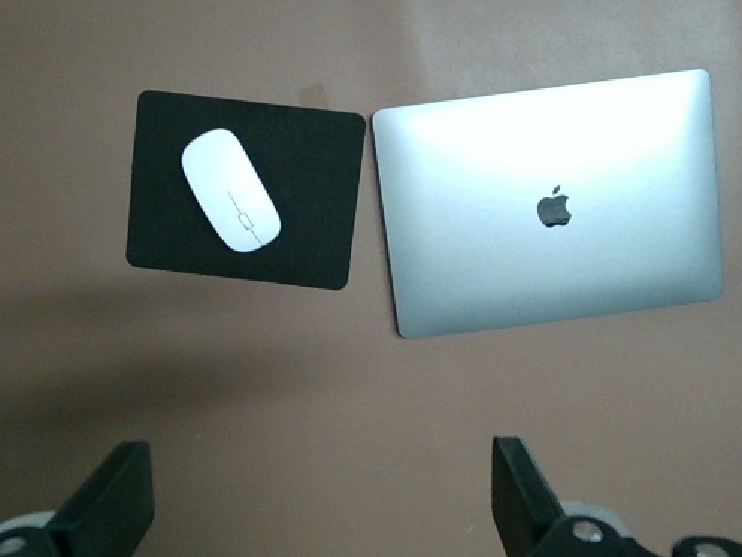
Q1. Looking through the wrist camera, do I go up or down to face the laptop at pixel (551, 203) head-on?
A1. up

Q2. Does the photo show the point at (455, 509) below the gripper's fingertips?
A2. yes

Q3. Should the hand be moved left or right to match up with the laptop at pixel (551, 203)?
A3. right

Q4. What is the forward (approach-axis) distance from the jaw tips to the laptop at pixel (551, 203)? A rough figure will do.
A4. approximately 14 inches

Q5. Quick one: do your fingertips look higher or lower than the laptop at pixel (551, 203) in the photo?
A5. lower

